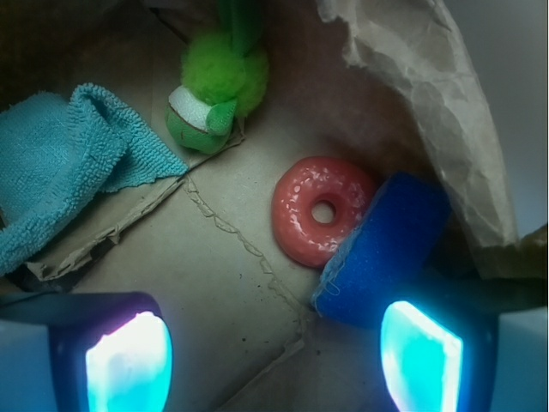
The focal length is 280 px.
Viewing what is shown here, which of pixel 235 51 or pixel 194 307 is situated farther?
pixel 194 307

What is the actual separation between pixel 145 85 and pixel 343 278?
0.138 metres

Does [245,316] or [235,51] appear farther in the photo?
[245,316]

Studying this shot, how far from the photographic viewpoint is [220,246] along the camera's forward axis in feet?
0.470

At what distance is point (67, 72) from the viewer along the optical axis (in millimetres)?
144

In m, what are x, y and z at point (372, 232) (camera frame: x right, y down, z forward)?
(0.044, 0.009, 0.109)

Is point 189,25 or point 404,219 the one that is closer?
point 404,219

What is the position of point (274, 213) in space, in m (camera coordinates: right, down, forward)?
(0.007, 0.002, 0.139)

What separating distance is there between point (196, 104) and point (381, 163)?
0.088m

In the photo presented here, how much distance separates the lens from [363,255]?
0.109m

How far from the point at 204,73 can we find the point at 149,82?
57 mm

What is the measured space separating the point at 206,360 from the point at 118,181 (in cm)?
9.6

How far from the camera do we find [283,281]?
0.472 ft

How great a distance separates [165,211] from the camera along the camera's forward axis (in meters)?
0.142

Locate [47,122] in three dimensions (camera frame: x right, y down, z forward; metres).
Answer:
(-0.097, -0.040, 0.122)

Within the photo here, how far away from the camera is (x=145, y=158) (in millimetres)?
133

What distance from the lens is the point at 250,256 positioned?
0.473 feet

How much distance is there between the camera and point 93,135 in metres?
0.114

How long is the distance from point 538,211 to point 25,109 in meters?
0.301

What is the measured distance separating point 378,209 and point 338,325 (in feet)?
0.224

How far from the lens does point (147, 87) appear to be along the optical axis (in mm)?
148
